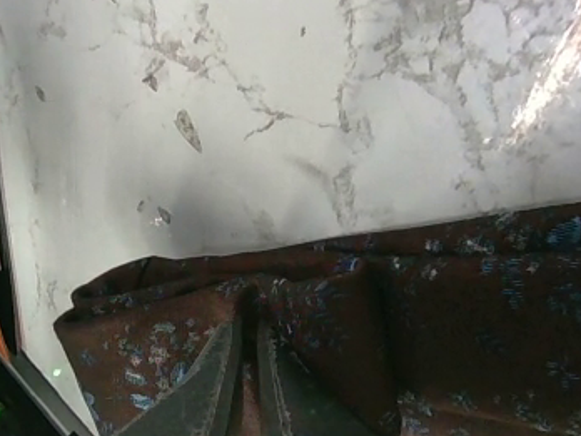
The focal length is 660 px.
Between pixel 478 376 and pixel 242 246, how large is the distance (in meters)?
0.07

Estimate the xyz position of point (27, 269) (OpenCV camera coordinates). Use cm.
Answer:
(-11.8, 2.3, 28.6)

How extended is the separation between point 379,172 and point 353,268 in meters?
0.02

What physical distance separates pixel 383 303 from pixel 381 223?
0.02 meters

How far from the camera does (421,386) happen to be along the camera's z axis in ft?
0.40

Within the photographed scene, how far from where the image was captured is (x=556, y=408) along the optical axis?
0.10m

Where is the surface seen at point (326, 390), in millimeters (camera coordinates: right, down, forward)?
(6, 27, 101)

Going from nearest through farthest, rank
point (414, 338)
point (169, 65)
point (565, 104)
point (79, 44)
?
point (565, 104) < point (414, 338) < point (169, 65) < point (79, 44)

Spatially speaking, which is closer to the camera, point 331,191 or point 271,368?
point 271,368

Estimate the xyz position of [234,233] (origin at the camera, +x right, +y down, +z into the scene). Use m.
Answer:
(-0.014, 0.004, 0.168)

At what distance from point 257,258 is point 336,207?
25 millimetres

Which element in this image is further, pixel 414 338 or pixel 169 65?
pixel 169 65

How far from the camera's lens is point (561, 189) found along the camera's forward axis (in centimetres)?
10.4

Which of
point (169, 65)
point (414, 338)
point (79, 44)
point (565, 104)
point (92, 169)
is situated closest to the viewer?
point (565, 104)

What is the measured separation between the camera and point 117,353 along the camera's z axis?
0.17 metres

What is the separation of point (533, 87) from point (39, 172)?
18.6 centimetres

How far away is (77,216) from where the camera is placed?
0.23 m

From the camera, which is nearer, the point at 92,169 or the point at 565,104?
the point at 565,104

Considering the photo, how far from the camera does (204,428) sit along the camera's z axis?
8.8 cm

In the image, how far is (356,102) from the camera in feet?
0.41

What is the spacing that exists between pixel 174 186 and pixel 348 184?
6.1 centimetres

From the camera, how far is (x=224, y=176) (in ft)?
0.53

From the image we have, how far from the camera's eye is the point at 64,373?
0.31 metres
